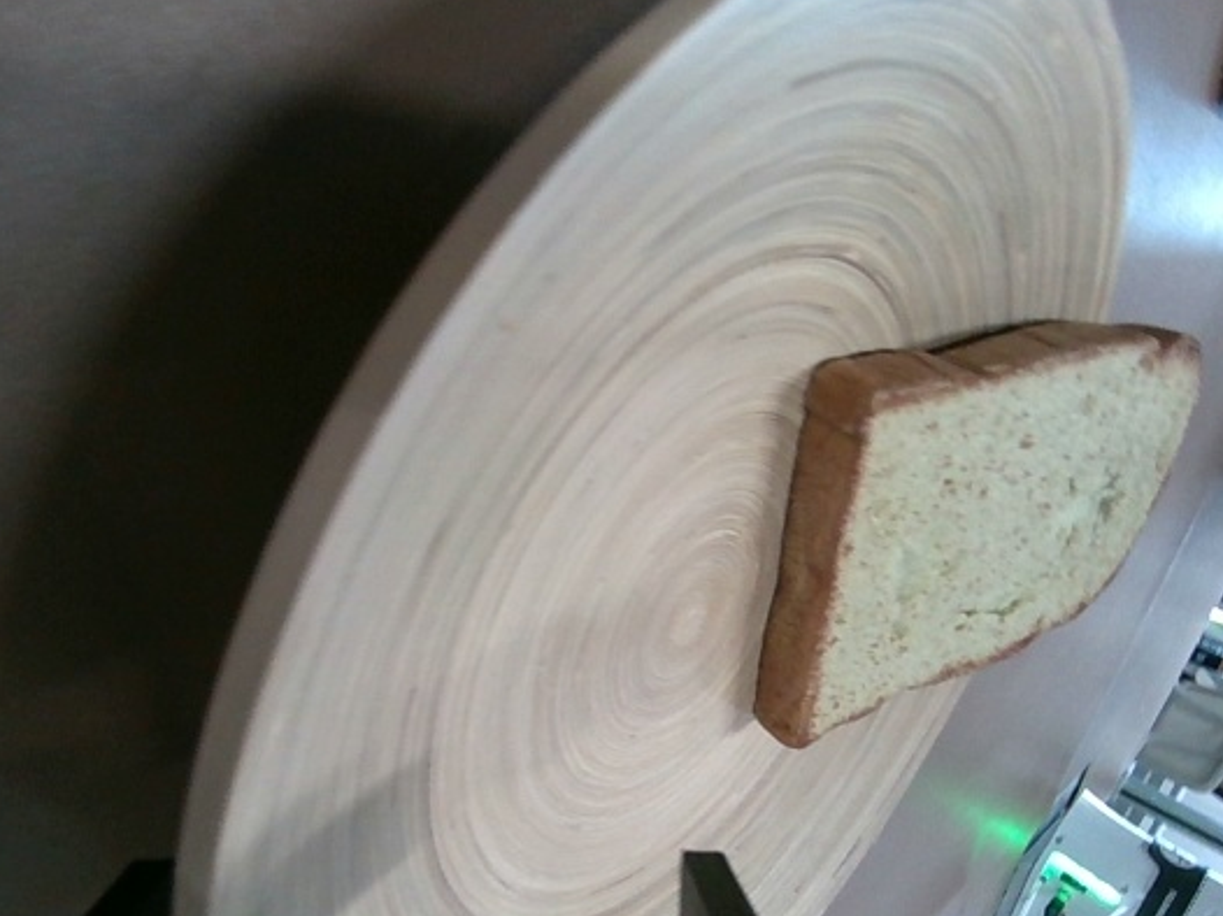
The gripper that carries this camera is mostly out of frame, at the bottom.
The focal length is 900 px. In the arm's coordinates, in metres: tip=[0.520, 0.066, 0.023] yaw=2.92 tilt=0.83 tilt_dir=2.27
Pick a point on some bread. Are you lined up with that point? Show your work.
Bread: pixel (977, 480)
Going straight down, the gripper lands at: (401, 845)
Error right in the image ≈ 0.177 m
Error up in the image ≈ 0.024 m
Image right, in the arm's axes = (cos(yaw), sin(yaw)) = (cos(2.92), sin(2.92)) = (-0.976, 0.220)
Image up, in the arm's axes = (-sin(yaw), cos(yaw)) = (-0.220, -0.976)
Move = error right × image right + error up × image up = 0.177 × (-0.976, 0.220) + 0.024 × (-0.220, -0.976) = (-0.178, 0.016) m
Target = tip + move = (0.520, 0.066) + (-0.178, 0.016) = (0.342, 0.082) m
Length of the move = √((-0.178)² + 0.016²) = 0.179 m
Lined up (within 0.02 m)? 0.179 ≥ 0.02, so no
